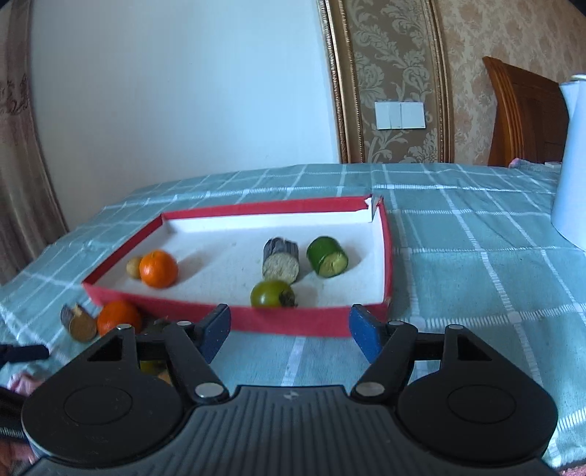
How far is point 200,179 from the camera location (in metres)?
0.68

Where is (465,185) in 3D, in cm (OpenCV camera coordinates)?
(31.2, -10.4, 40.7)

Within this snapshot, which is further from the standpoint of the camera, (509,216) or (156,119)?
(156,119)

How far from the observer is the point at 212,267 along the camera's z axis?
0.29m

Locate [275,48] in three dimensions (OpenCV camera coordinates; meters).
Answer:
(-0.047, -0.625, 0.711)

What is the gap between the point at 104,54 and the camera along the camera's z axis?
0.66 metres

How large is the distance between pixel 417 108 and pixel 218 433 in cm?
92.9

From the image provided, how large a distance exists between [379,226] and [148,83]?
0.92 metres

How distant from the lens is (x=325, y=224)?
0.34 metres

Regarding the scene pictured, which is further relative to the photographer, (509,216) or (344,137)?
(344,137)

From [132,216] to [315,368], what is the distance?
1.723 feet

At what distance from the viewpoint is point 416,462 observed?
3.3 cm

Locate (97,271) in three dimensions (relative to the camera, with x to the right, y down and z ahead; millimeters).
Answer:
(-229, 32, 267)

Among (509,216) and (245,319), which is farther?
(509,216)

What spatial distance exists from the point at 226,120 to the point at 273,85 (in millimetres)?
192

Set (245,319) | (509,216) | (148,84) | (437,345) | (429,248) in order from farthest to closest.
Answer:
(148,84) → (509,216) → (429,248) → (245,319) → (437,345)

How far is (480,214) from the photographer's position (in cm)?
31.3

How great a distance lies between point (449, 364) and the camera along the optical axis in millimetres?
60

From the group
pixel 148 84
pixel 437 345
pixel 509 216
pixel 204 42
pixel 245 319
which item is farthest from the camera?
pixel 148 84

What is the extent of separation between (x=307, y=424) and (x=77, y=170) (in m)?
1.25

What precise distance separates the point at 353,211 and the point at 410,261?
101 millimetres

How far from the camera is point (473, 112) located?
767mm

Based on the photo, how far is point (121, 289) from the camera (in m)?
0.27
